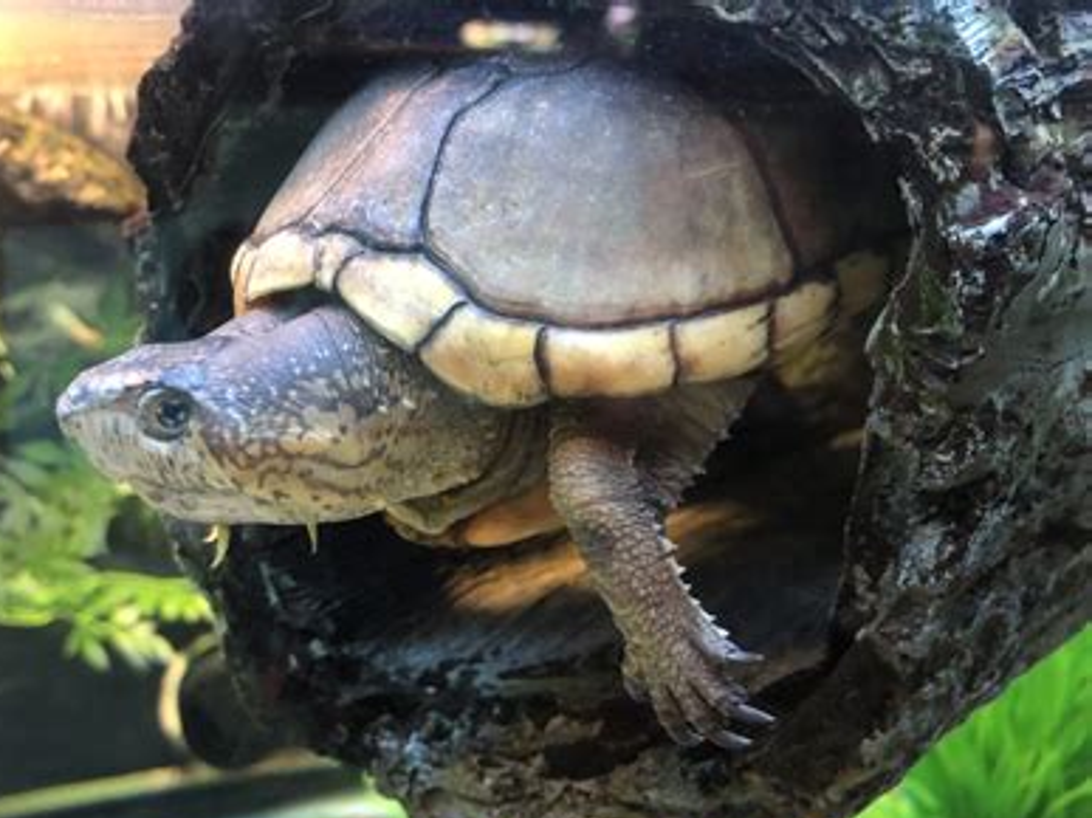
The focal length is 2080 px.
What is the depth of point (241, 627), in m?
0.321
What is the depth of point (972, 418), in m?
0.242
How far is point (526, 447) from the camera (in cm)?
29.8
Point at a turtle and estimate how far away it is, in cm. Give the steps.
Position in the image: (509, 334)
Opposite edges: (69, 435), (881, 249)
Size in the image = sqrt((881 - 69)^2 + (435 - 249)^2) = 833 px
Actual size: about 11.0 cm
Depth = focal length * actual size / size in the image = 2080 * 11.0 / 833 = 27.5 cm
